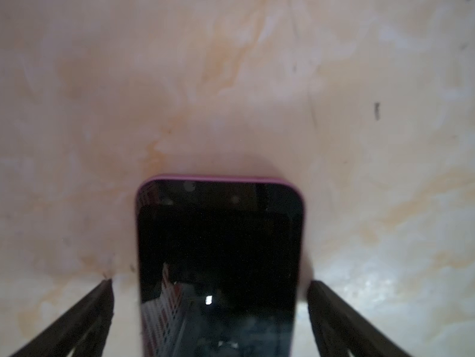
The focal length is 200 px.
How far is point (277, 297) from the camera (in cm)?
9.4
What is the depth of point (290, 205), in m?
0.086
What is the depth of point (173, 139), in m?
0.091
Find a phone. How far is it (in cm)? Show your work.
Location: (220, 229)
Endpoints: (139, 266), (299, 269)
Apparent size = √((299 - 139)² + (269 - 266)²) = 160 px
True size ≈ 7.4 cm
Depth = focal length · true size / apparent size = 200 · 7.4 / 160 = 9.2 cm
